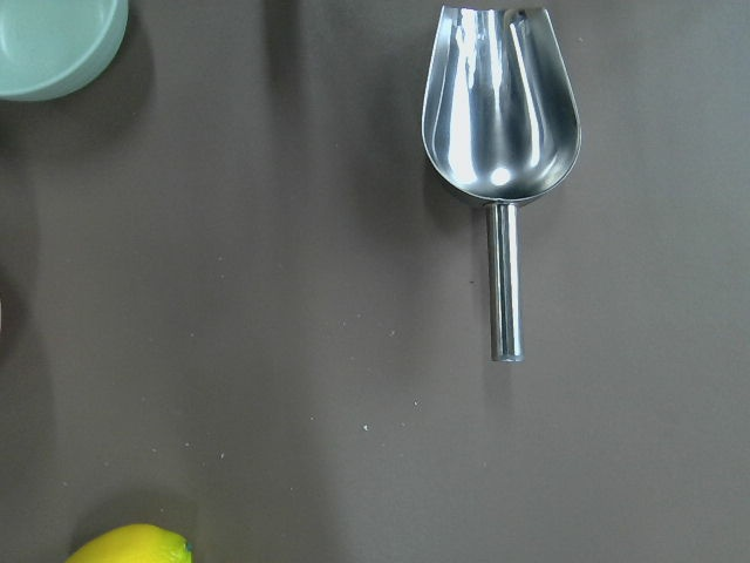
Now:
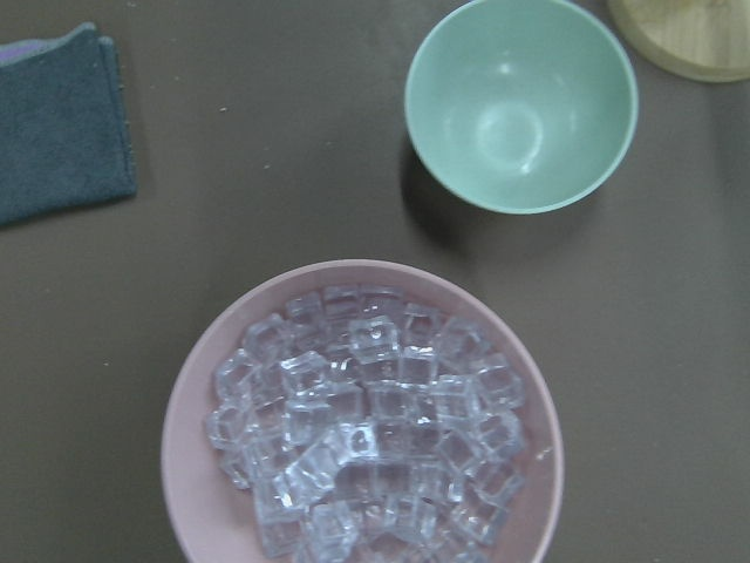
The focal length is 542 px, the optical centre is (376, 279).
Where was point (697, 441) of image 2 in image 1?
[236, 330]
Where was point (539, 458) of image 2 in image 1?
out of view
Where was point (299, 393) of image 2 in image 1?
out of view
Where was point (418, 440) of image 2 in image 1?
out of view
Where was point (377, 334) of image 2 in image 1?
out of view
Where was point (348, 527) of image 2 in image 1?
out of view
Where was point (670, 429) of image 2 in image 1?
[210, 319]
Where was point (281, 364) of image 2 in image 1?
out of view
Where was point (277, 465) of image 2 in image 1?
out of view
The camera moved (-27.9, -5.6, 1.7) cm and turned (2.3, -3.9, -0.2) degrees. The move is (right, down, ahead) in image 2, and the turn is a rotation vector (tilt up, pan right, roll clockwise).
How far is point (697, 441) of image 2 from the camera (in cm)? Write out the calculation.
In image 1: (236, 330)
Lens distortion: small
Without the rotation = (236, 330) rotated by (-2.3, 3.9, 0.2) degrees = (274, 351)
Disparity in x = 274 - 697 = -423 px
Pixels from centre = 274 - 376 = -102 px
Depth = (focal length × move right - pixels from centre × move ahead) / disparity = (542 × (-27.9) - (-102) × 1.7) / (-423) = (-15121.8 - (-173.4)) / (-423) = -14948.4 / (-423) = 35.3 cm
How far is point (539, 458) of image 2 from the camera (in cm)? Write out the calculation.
In image 1: out of view, so can't triangulate
Estimated depth ≈ 28.4 cm
